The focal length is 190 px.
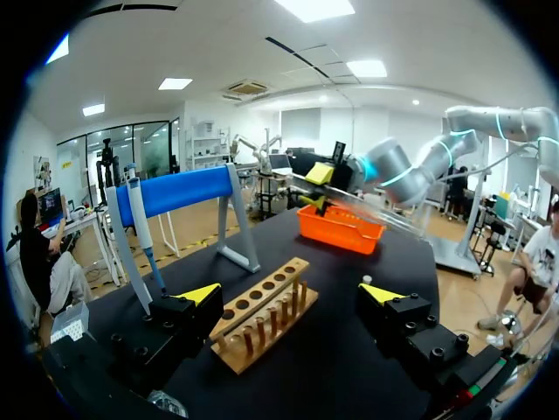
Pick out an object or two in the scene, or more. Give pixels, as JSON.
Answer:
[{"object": "rack", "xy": [263, 316]}]

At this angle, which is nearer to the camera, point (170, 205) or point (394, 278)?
point (170, 205)

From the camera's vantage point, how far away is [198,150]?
411.0 centimetres

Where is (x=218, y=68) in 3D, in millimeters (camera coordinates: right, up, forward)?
(-1209, 2590, 2236)

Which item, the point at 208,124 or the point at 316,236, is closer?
the point at 316,236

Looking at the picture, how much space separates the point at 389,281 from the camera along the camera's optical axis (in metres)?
0.42

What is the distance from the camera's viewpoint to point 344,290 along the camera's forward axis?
1.332ft

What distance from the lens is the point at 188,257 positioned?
50.5cm

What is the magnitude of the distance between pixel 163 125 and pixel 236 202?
235.84 inches

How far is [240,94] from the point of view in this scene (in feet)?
12.31

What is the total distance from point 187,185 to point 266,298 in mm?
262

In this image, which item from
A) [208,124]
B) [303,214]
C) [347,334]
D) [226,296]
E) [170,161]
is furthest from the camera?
[170,161]

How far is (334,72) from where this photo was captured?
8.270 ft

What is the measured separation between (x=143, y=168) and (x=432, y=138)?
807.4cm

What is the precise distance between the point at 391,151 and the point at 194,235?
8.069ft

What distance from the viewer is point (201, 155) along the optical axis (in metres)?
4.18

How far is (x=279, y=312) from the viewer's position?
320 mm

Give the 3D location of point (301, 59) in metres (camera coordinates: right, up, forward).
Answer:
(0.201, 2.519, 2.128)
